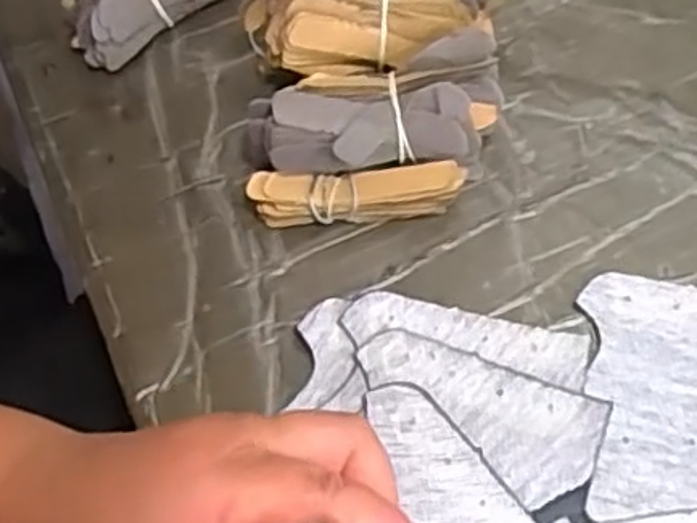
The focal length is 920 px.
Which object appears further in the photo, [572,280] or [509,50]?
[509,50]

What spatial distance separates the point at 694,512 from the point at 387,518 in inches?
5.64

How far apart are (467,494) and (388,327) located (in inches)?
3.12

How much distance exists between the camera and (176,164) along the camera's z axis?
0.459m

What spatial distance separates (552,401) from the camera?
37.9cm

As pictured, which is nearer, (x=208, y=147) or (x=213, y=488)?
(x=213, y=488)

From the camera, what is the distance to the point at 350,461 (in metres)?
0.304

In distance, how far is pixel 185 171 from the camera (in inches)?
18.02

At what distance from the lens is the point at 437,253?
1.408 ft

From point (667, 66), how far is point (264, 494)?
31.3cm

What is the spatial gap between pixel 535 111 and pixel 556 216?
60mm

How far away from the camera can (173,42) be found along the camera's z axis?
49.6 centimetres

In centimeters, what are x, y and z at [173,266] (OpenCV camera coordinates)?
(-8.3, 0.2, 43.5)

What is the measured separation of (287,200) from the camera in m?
0.428

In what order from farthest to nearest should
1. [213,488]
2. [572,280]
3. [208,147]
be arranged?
[208,147] > [572,280] > [213,488]

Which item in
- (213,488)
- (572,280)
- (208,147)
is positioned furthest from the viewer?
(208,147)

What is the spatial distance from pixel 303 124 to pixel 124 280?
0.112 metres

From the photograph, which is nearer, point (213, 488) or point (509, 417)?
point (213, 488)

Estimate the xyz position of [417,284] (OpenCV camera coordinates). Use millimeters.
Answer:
(32, 10, 422)

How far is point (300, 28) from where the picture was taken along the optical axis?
432 mm

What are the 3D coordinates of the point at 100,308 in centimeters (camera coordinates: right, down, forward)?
(-11.4, 2.1, 42.8)

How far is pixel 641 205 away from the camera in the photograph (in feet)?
1.422

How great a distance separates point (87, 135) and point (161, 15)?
0.254 ft
